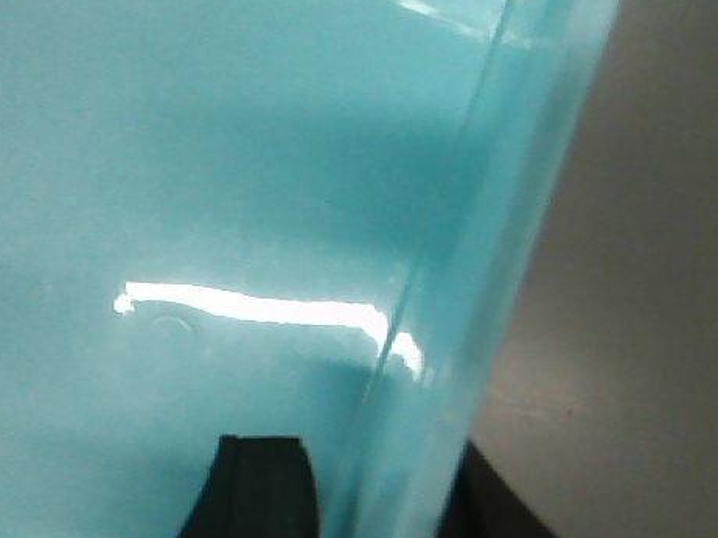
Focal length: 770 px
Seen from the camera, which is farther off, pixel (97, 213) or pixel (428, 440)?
Pixel (97, 213).

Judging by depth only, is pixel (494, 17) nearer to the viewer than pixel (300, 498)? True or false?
False.

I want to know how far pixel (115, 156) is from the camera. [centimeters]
17.0cm.

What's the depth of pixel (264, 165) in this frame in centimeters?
17.4cm.

